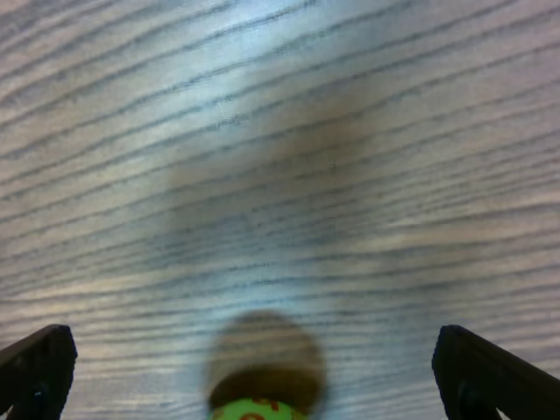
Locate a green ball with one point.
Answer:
(254, 410)

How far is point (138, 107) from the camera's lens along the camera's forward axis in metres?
0.141

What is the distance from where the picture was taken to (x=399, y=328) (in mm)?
170

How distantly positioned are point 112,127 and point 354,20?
0.320 ft

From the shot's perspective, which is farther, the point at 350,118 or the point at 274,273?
the point at 274,273

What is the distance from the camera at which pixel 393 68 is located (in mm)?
137

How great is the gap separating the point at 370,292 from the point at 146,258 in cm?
9.8

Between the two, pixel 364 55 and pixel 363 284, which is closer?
pixel 364 55

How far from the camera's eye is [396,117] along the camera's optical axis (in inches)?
5.60

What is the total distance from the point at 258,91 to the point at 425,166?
0.226 ft

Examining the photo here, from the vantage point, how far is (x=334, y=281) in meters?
0.164

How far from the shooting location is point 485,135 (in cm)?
14.4

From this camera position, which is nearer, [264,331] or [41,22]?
[41,22]

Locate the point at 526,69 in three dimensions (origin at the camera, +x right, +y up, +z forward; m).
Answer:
(0.085, 0.049, 0.137)

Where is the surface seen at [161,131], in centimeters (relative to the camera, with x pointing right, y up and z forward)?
(-4.6, 3.1, 14.4)

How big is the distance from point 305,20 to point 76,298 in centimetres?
15.3

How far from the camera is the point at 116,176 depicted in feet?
0.491

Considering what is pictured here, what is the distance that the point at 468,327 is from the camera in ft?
0.557
